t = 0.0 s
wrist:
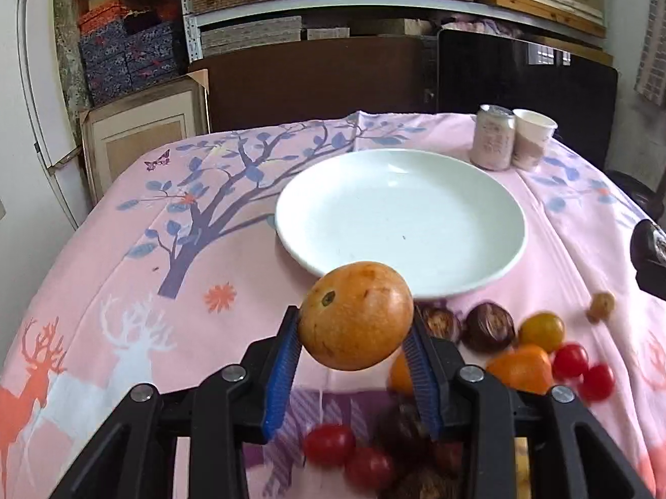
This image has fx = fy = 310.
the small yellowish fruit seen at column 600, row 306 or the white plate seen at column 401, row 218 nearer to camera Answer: the small yellowish fruit
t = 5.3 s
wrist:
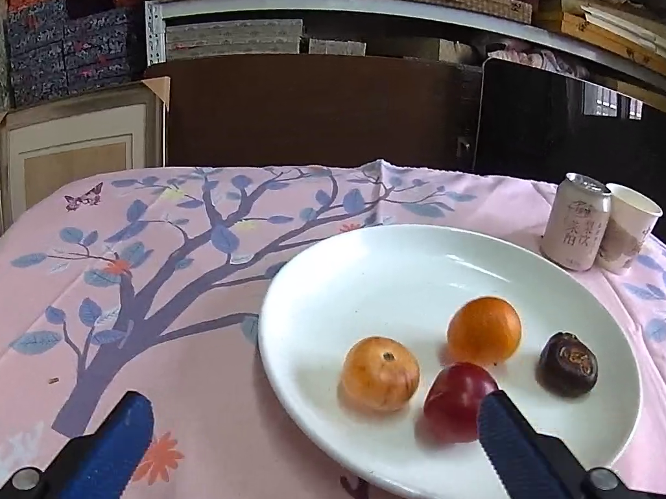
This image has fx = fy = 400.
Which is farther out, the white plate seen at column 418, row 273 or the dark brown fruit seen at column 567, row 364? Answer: the white plate
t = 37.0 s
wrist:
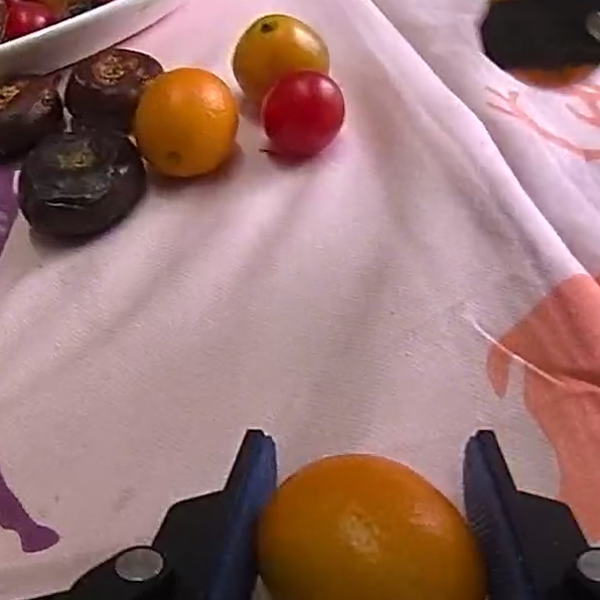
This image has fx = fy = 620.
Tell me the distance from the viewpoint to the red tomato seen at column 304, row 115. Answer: 7.8 in
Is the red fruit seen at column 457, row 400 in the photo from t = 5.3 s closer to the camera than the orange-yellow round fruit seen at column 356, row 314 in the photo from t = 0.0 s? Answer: no
